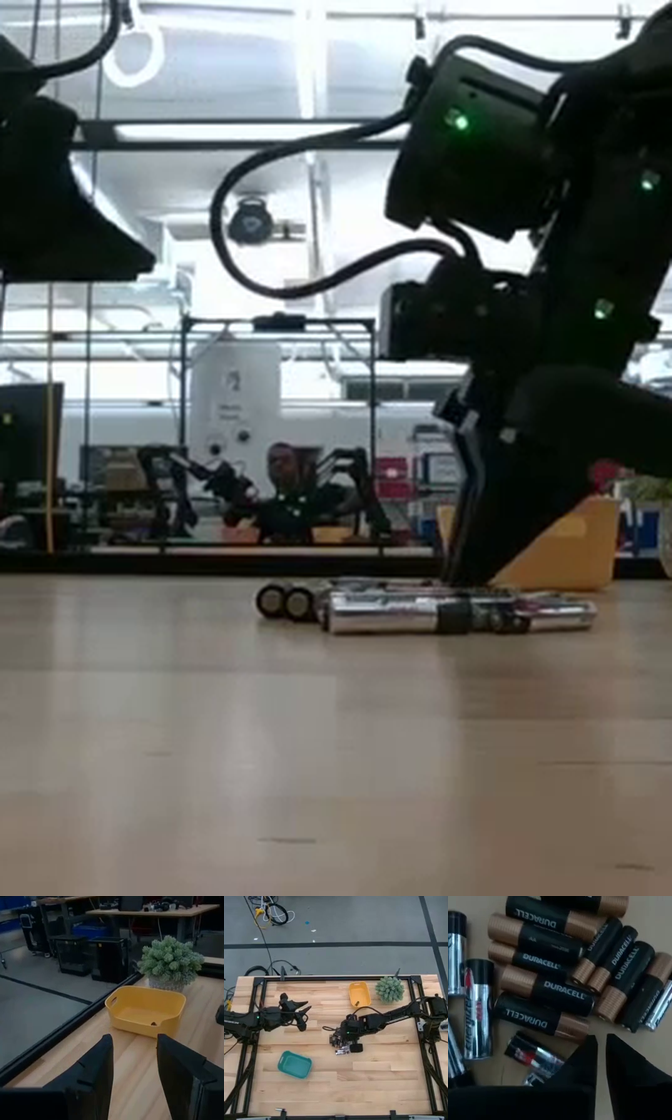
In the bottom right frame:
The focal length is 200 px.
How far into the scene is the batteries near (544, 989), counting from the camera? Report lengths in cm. 10.6
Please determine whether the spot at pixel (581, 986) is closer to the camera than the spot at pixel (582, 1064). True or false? false
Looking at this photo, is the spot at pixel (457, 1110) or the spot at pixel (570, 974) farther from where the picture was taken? spot at pixel (570, 974)
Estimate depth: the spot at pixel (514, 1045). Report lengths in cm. 10.6
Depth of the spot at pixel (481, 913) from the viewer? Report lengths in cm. 11.8
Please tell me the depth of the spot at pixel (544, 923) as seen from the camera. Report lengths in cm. 10.9
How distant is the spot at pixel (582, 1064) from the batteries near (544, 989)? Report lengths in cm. 4.8
